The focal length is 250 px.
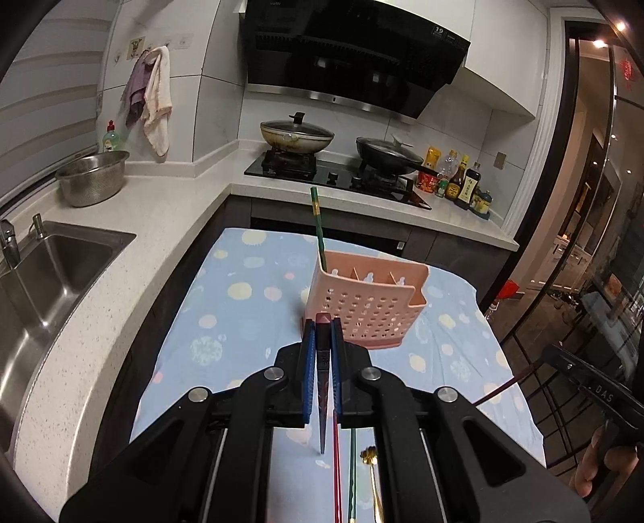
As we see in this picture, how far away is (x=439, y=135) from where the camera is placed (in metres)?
1.204

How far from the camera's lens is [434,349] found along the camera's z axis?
1.390ft

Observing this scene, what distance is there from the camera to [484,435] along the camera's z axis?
0.147 feet

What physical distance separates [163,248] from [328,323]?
42.3 centimetres

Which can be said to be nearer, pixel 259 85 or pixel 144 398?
pixel 144 398

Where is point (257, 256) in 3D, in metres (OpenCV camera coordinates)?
(-0.145, -0.010, 0.541)

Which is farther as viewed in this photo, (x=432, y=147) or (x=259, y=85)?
(x=432, y=147)

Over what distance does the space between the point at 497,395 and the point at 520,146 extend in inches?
49.69

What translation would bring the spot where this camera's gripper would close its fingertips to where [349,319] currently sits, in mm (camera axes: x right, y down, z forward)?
(39, 51, 228)

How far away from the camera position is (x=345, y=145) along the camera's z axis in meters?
1.242

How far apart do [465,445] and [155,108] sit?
2.971ft

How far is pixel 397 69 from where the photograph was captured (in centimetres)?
81.2

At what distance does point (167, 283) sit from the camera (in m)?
0.417

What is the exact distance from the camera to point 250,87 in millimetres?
978

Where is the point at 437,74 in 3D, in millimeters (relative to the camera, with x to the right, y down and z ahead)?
(487, -789, 741)

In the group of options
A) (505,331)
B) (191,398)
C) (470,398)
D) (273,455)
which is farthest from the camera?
(505,331)

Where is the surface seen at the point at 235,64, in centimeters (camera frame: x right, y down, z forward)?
(-37.1, -83.6, 75.4)

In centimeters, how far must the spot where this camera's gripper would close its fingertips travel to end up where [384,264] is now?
27.2

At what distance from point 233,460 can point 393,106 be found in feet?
4.448

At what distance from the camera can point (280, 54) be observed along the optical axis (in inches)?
31.72

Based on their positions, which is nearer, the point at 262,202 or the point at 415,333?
the point at 415,333

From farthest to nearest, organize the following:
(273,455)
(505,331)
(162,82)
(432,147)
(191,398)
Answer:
(505,331), (432,147), (162,82), (273,455), (191,398)

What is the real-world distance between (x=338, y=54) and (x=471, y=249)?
104.3 cm

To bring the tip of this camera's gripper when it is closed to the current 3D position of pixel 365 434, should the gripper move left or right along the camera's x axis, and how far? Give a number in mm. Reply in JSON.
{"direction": "right", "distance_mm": 58}

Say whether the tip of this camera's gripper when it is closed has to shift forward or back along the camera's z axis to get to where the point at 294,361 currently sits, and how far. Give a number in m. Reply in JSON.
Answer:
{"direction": "back", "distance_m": 0.041}

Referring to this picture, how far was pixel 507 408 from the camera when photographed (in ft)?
1.035

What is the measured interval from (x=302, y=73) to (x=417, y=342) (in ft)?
3.847
